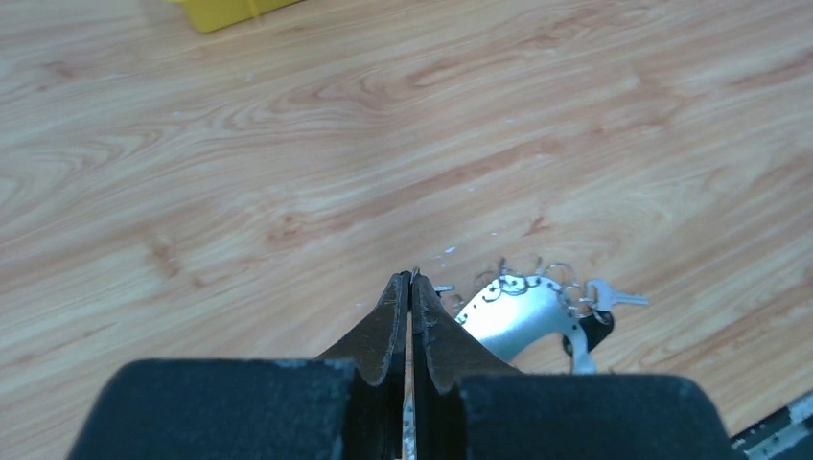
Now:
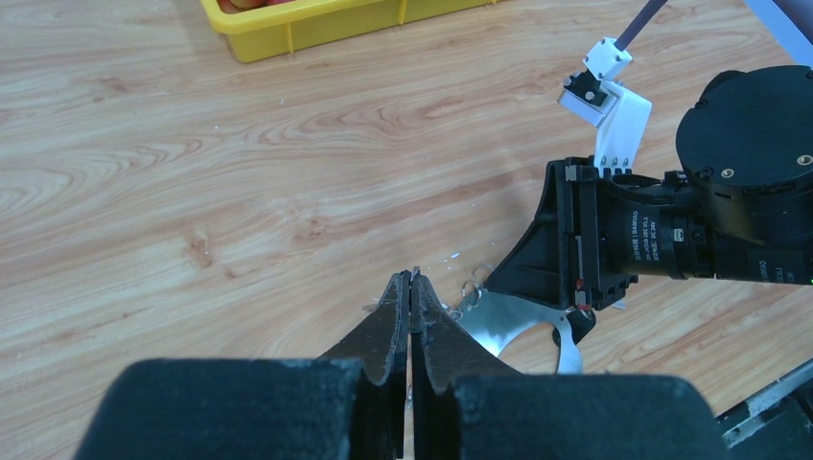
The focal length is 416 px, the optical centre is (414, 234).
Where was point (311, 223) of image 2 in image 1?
[285, 221]
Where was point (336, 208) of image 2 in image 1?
[313, 201]
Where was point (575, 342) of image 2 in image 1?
[590, 347]
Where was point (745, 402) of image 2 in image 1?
[787, 408]
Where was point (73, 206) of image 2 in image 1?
[23, 214]
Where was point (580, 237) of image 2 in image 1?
moved
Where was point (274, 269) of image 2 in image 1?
[246, 275]
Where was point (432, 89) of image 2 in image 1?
[424, 51]
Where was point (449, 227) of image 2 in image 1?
[443, 217]
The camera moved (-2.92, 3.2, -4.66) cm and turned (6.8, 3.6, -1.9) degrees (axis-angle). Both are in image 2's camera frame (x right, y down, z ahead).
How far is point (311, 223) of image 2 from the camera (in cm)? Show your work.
Match in image 1: (285, 221)
Lens distortion: small
With the camera's turn undone = (285, 221) rotated by (-6.8, -3.6, 1.9) degrees = (255, 266)
Disparity in x = 255 - 311 = -56 px
Pixels from centre = 255 - 414 = -159 px
Depth = (focal length × move right - pixels from centre × move ahead) / disparity = (416 × (-2.92) - (-159) × (-4.66)) / (-56) = (-1214.72 - 740.94) / (-56) = -1955.66 / (-56) = 34.9 cm
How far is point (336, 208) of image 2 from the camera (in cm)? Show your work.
Match in image 1: (313, 201)
Lens distortion: small
With the camera's turn undone = (313, 201) rotated by (-6.8, -3.6, 1.9) degrees = (286, 246)
Disparity in x = 286 - 336 = -50 px
Pixels from centre = 286 - 414 = -128 px
Depth = (focal length × move right - pixels from centre × move ahead) / disparity = (416 × (-2.92) - (-128) × (-4.66)) / (-50) = (-1214.72 - 596.48) / (-50) = -1811.2 / (-50) = 36.2 cm
